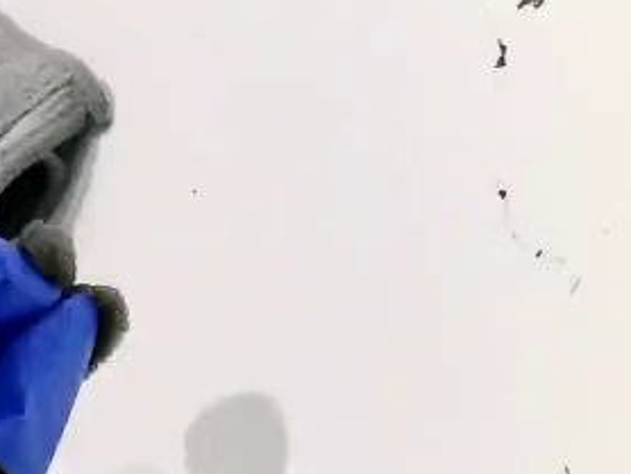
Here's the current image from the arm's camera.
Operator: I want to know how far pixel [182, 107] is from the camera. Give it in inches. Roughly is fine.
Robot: 7 inches
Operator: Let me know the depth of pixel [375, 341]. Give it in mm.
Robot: 141 millimetres
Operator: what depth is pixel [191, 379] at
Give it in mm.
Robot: 161 millimetres
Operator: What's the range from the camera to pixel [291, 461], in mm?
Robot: 144 millimetres
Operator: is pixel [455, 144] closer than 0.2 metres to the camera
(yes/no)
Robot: Yes
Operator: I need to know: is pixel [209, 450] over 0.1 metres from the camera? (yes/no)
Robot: Yes
